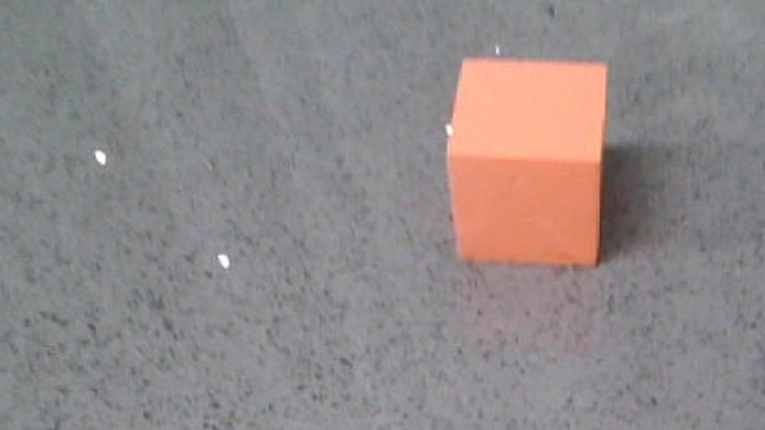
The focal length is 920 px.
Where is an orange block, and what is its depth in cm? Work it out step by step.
Pixel: (527, 130)
Endpoints: (522, 262), (529, 61)
Size in the image = √((529 - 522)² + (262 - 61)²) = 201 px
True size ≈ 8.2 cm
Distance = focal length × true size / size in the image = 920 × 8.2 / 201 = 37.5 cm
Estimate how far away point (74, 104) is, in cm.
46.8
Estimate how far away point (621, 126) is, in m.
0.45
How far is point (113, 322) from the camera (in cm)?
37.8
